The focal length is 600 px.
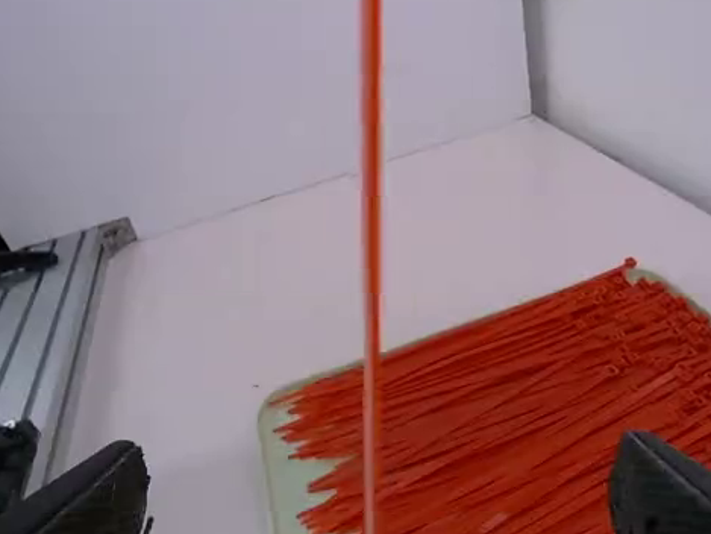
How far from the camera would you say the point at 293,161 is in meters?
0.83

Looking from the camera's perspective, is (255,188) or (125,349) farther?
(255,188)

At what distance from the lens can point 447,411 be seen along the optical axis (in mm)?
456

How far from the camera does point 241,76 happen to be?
76.2 cm

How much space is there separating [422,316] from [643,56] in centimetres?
40.0

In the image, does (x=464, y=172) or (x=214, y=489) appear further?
(x=464, y=172)

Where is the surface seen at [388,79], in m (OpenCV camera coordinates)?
(0.046, -0.258, 0.812)

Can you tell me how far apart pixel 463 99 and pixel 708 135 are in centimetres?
34.8

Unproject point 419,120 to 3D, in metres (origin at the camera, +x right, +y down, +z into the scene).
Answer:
(0.092, -0.211, 0.850)

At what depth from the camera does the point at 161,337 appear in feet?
2.06

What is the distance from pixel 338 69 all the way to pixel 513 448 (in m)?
0.56

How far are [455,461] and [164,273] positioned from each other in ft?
1.52

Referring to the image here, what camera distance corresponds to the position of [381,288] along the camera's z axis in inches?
24.13

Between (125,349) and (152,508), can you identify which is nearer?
(152,508)

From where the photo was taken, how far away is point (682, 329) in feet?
1.52

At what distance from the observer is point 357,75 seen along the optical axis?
2.613 ft

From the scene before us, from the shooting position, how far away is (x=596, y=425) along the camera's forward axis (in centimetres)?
40.9

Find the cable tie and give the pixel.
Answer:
(370,229)
